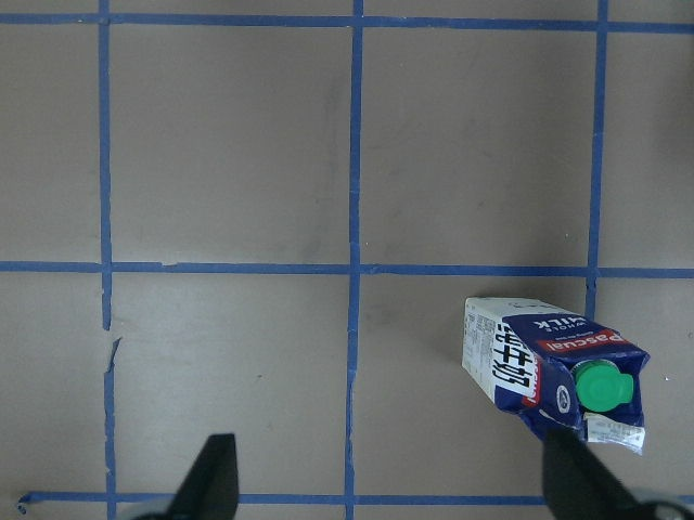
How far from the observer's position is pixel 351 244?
49.2cm

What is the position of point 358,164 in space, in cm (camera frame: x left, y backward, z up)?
(-1.0, -48.5, 9.4)

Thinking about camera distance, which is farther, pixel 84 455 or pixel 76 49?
pixel 84 455

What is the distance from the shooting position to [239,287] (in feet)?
1.623

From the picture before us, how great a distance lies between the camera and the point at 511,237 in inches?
19.43

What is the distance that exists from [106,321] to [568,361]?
0.417 metres

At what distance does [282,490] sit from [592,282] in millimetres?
375

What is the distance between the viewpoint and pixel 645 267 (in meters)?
0.497

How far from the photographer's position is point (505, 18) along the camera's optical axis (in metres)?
0.474

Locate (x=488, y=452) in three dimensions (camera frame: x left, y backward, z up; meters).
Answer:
(-0.142, -0.512, -0.194)

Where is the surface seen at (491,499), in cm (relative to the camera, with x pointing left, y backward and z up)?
(-14.7, -51.5, -24.5)

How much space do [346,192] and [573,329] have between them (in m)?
0.237

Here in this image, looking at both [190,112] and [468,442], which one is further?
[468,442]

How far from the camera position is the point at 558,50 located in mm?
477

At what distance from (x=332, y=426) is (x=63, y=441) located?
271mm

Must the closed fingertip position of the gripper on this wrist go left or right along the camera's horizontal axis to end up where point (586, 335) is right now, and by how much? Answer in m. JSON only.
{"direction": "right", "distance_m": 0.152}

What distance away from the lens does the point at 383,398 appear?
1.660ft

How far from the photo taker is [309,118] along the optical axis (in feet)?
1.578

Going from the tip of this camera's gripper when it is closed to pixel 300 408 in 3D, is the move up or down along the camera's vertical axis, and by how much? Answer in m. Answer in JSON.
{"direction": "down", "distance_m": 0.090}

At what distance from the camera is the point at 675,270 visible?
0.498m

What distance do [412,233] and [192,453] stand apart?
31.2 centimetres

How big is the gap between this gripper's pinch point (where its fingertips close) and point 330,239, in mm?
342

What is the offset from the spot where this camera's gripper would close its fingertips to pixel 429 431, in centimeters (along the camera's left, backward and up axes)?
(-7.0, -34.9, -11.5)

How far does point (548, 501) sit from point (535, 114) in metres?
0.418
